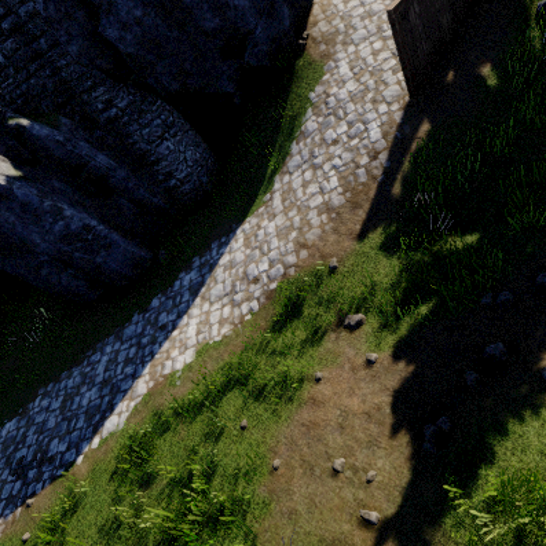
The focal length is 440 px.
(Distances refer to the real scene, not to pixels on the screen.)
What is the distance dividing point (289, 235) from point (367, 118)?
11.2 feet

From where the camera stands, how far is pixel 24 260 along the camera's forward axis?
12.5 m

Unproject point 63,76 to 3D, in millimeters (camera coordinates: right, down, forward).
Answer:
(-5980, -5552, 12748)

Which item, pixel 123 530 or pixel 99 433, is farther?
pixel 99 433

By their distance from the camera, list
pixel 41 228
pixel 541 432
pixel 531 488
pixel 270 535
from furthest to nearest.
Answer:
pixel 41 228 → pixel 270 535 → pixel 541 432 → pixel 531 488

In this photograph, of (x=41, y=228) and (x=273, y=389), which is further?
(x=41, y=228)

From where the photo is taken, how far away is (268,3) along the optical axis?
40.0ft

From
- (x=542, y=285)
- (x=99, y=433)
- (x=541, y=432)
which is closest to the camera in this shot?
(x=541, y=432)

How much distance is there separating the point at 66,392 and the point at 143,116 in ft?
26.9

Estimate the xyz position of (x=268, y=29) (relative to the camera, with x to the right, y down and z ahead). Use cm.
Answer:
(-14, -653, 1241)

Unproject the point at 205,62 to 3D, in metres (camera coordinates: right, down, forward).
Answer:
(-1.89, -5.76, 12.53)

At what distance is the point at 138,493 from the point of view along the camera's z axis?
25.3 feet

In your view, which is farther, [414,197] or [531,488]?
[414,197]

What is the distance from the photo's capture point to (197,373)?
937 cm

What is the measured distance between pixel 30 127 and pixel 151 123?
3.32 m

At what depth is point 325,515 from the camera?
6.23 metres

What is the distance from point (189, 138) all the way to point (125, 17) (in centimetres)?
388

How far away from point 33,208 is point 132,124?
4.05 metres

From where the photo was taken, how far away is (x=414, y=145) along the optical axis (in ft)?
32.8

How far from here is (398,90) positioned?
10828mm

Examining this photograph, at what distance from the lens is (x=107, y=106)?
13.0 metres

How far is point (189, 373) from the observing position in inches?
373

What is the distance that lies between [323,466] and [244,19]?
1097cm
